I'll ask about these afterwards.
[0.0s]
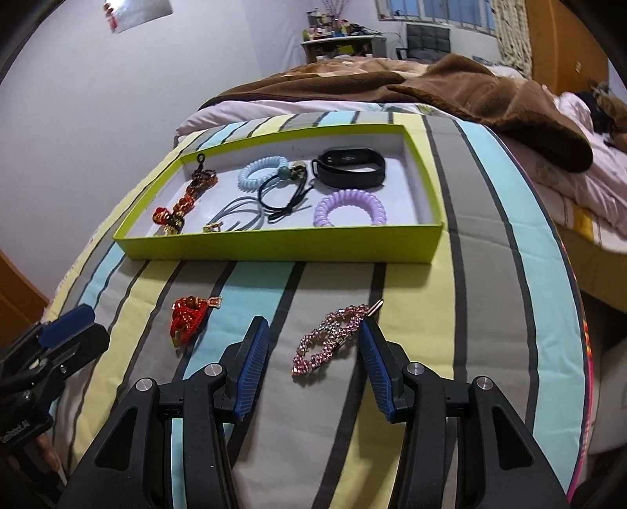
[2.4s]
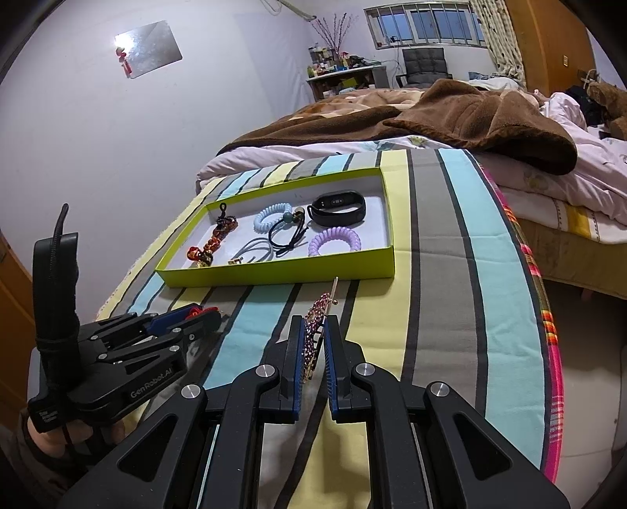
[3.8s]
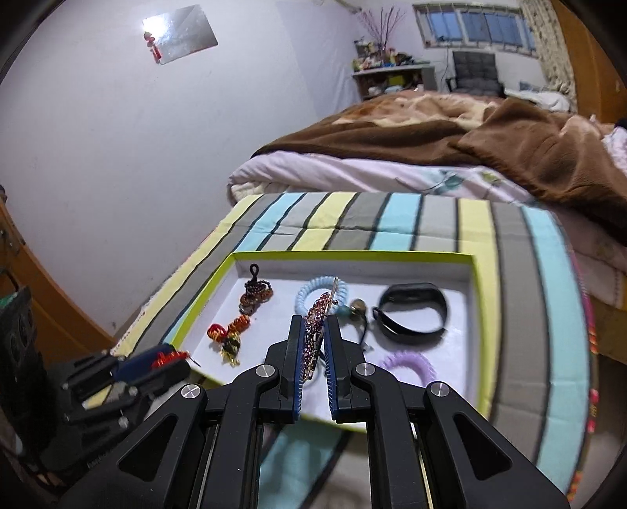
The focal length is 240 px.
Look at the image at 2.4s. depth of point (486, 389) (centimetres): 10
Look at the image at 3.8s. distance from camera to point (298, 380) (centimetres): 8
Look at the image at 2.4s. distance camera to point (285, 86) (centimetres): 178
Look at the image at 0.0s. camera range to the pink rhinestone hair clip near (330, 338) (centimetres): 12
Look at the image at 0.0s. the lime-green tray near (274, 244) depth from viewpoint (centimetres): 15
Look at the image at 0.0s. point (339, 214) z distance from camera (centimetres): 18
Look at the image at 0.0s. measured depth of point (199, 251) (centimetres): 17
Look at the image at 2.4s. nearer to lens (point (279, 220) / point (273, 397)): point (273, 397)
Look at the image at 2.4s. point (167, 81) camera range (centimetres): 96
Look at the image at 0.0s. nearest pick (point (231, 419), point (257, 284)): point (231, 419)
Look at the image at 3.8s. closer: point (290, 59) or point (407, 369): point (407, 369)
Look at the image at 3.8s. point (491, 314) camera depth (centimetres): 17
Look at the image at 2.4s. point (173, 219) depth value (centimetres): 129
